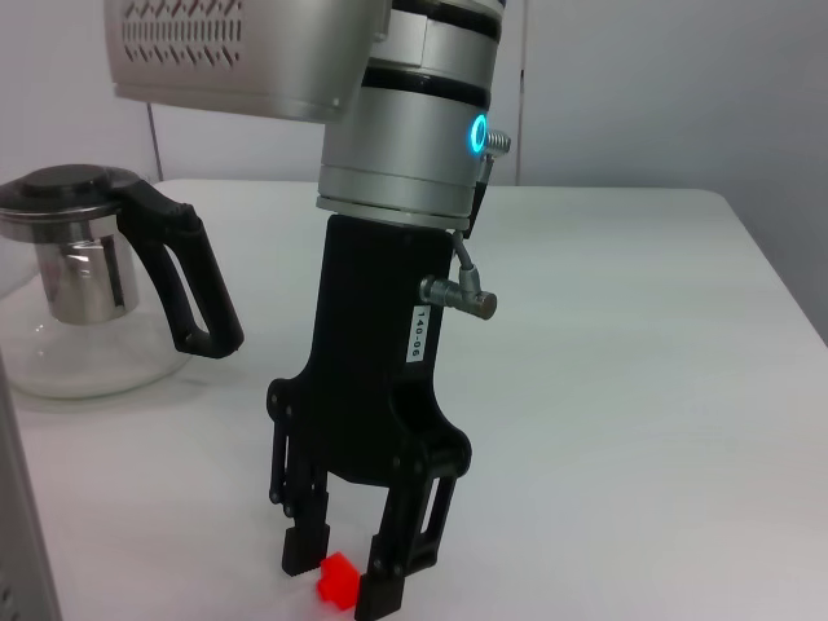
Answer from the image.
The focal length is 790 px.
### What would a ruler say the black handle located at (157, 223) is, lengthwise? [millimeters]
Approximately 109 mm

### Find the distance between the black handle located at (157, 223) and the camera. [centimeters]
Approximately 42.5 cm

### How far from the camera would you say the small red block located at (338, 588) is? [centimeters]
Approximately 31.7 cm

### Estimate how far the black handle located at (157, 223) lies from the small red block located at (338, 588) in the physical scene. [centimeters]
Approximately 21.9 cm

